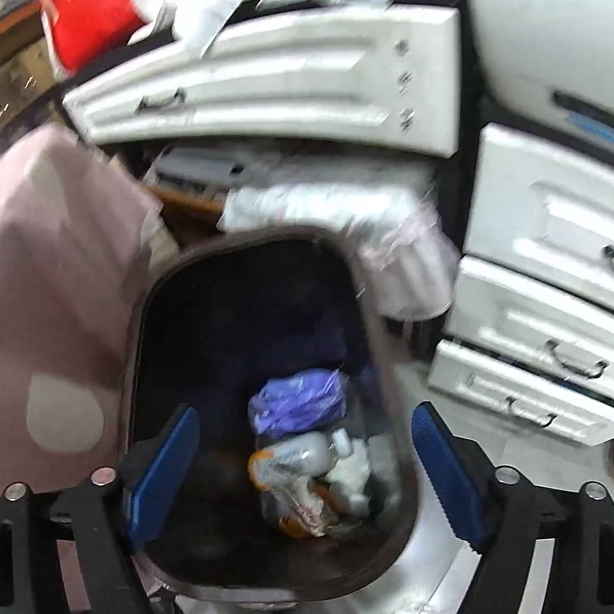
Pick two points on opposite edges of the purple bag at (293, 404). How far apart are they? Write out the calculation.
True size ≈ 14.9 cm
Edges: (248, 415), (349, 391)
Apparent size = sqrt((349 - 248)^2 + (415 - 391)^2) = 104 px
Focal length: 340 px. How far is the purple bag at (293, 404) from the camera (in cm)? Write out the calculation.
Distance from the camera = focal length * true size / apparent size = 340 * 14.9 / 104 = 48.7 cm
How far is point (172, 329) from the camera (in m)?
0.33
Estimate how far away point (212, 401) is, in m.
0.40
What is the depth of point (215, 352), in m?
0.41
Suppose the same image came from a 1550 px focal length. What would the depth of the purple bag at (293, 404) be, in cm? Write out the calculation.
Distance from the camera = focal length * true size / apparent size = 1550 * 14.9 / 104 = 222.1 cm
